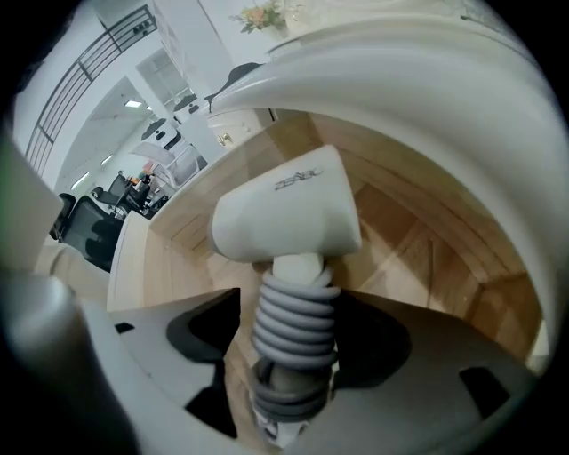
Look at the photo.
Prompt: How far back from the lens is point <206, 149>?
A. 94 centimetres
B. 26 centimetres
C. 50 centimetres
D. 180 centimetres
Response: A

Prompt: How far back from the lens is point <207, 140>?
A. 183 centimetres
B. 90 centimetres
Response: B

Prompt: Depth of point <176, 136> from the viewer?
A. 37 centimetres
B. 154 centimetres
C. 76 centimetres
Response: B

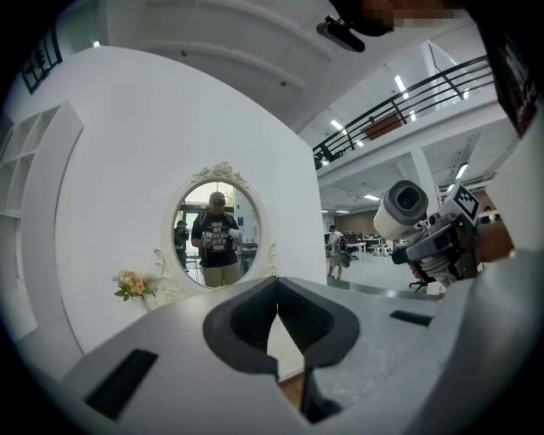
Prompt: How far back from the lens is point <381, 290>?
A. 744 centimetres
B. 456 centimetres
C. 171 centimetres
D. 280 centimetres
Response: C

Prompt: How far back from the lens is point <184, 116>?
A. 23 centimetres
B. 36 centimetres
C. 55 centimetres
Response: C

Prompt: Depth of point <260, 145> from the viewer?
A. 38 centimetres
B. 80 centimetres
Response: B

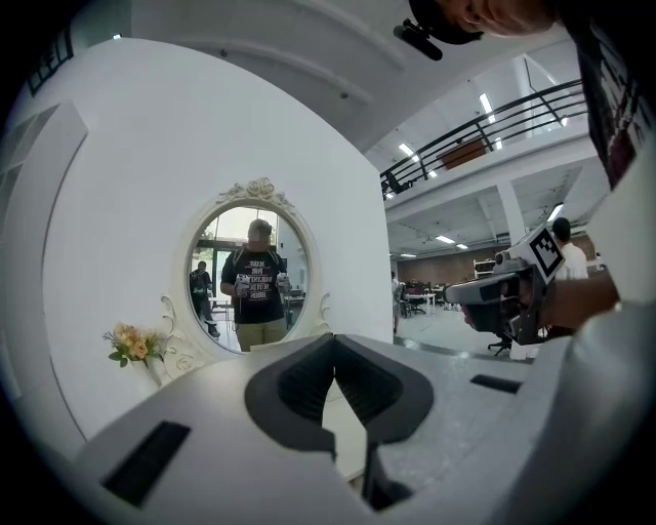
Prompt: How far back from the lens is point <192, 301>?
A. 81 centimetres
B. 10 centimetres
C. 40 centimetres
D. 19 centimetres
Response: C

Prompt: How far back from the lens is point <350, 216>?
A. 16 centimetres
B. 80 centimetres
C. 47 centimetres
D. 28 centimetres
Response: B

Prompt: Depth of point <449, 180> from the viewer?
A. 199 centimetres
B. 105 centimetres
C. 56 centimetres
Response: A

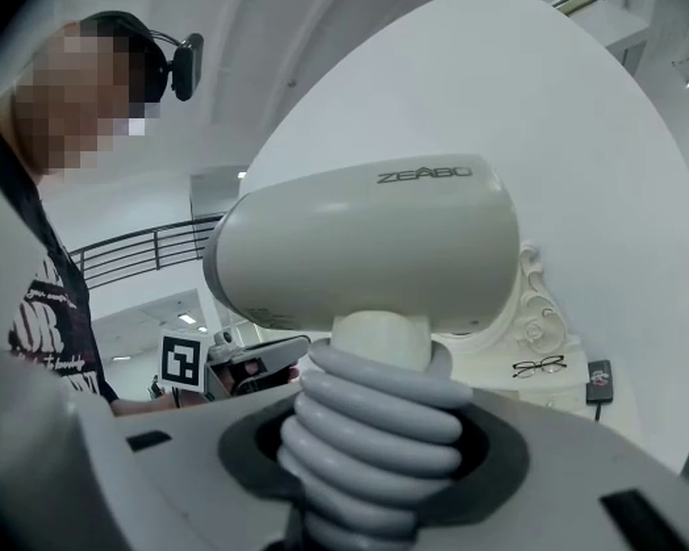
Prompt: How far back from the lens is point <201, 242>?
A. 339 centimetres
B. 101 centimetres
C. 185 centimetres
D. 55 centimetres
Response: A

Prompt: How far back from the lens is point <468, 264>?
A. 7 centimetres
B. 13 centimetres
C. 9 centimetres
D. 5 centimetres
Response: A

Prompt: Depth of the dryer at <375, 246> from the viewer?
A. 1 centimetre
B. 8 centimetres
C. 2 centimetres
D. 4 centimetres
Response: B

